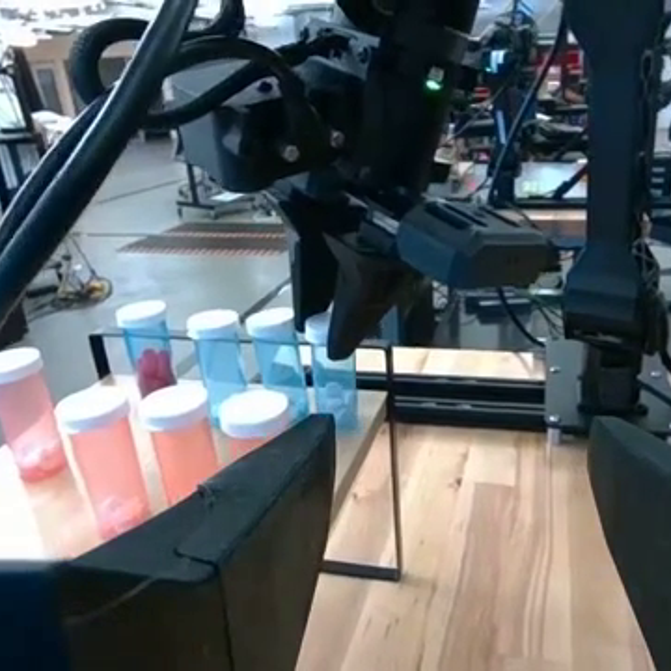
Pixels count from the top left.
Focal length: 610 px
How much approach distance remains between the fingertips and the pink medicine bottle seen at (8, 371)? No need to be exact. -> 0.16m
Do we move right or left to line up with the pink medicine bottle seen at (8, 371)? -> Left
